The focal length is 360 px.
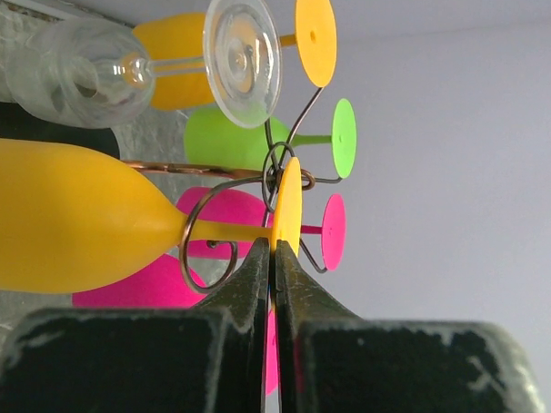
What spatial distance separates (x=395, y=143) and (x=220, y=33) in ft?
1.74

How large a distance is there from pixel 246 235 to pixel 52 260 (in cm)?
9.1

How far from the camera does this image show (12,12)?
0.38 meters

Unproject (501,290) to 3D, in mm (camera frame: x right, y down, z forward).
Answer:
(384, 144, 596)

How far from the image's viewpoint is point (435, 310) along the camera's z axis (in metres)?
0.65

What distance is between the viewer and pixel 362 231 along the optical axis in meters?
0.69

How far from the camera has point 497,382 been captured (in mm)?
34

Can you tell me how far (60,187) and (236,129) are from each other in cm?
21.7

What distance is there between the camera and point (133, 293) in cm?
27.7

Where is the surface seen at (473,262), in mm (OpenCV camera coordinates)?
(342, 97, 609)

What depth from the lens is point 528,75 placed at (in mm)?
532

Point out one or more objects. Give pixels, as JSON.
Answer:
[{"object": "yellow wine glass", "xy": [69, 218]}, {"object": "clear glass", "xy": [78, 73]}, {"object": "green glass", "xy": [233, 141]}]

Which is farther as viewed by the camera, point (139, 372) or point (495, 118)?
point (495, 118)

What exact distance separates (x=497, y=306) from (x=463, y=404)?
2.270ft

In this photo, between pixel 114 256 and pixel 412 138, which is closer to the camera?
pixel 114 256

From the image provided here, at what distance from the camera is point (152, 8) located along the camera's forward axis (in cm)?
48.3

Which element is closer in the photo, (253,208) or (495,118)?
(253,208)

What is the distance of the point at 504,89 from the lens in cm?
54.9
